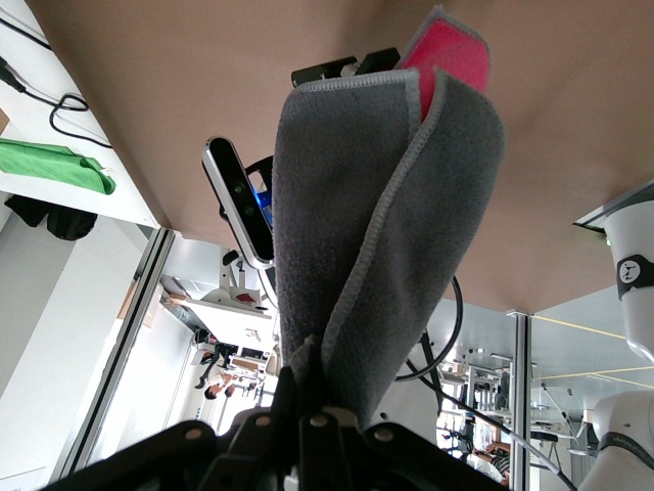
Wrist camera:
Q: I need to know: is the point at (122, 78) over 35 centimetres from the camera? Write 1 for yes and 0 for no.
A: 1
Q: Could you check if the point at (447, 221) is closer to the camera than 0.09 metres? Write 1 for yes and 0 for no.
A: 0
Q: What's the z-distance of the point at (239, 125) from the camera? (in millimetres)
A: 677 millimetres.
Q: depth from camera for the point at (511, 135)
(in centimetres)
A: 56.9 centimetres, roughly.
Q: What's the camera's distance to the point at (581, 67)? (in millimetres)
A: Estimated at 450 millimetres.
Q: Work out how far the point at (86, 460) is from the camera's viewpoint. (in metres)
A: It's about 0.956 metres away.
